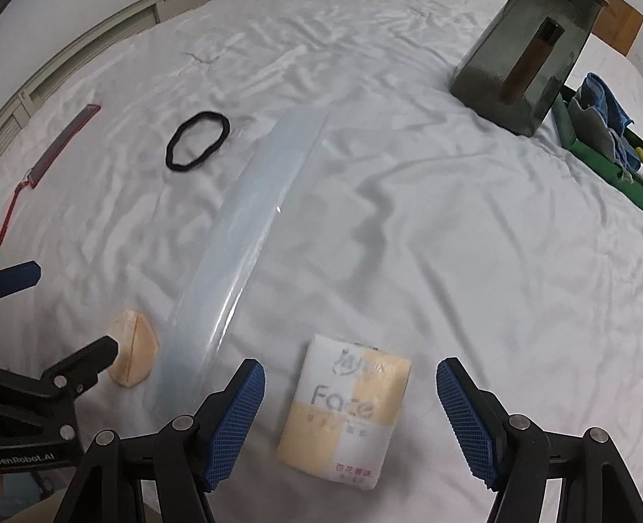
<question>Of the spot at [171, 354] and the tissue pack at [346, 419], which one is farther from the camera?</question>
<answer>the spot at [171, 354]</answer>
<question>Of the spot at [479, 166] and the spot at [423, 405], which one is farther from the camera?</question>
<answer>the spot at [479, 166]</answer>
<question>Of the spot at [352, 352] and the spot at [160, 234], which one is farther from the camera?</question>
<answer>the spot at [160, 234]</answer>
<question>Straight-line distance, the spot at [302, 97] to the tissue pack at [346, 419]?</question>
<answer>29.8 cm</answer>
